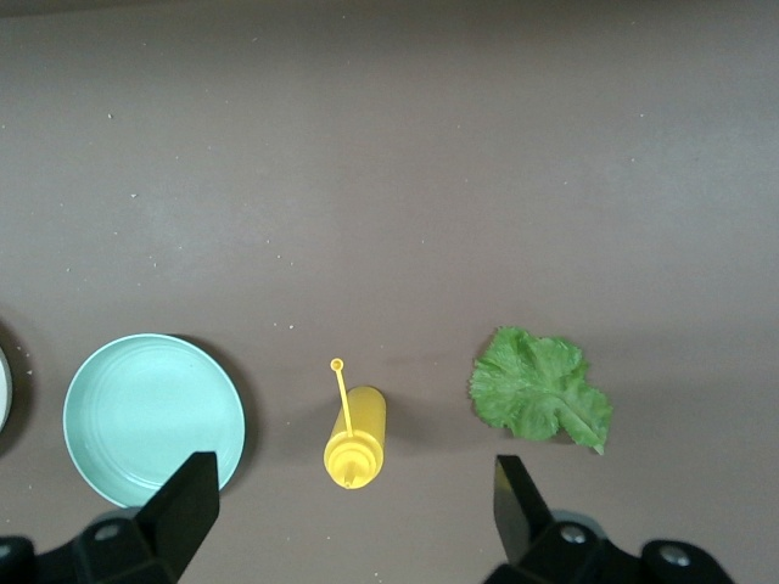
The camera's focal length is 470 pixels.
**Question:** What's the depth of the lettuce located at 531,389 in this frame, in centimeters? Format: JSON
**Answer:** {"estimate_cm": 49.4}

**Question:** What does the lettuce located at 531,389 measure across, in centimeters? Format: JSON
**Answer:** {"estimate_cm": 14.7}

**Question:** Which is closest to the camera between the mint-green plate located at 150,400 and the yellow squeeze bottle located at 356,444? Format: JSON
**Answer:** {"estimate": "yellow squeeze bottle"}

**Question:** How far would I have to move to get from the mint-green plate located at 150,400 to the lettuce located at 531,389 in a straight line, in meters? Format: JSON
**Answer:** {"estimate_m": 0.416}

